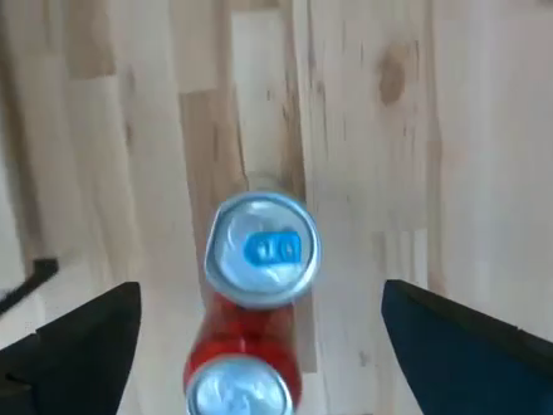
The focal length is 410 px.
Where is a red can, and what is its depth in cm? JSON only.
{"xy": [241, 369], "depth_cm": 20.2}
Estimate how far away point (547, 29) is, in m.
0.270
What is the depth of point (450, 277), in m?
0.307
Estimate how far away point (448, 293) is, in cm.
31.0
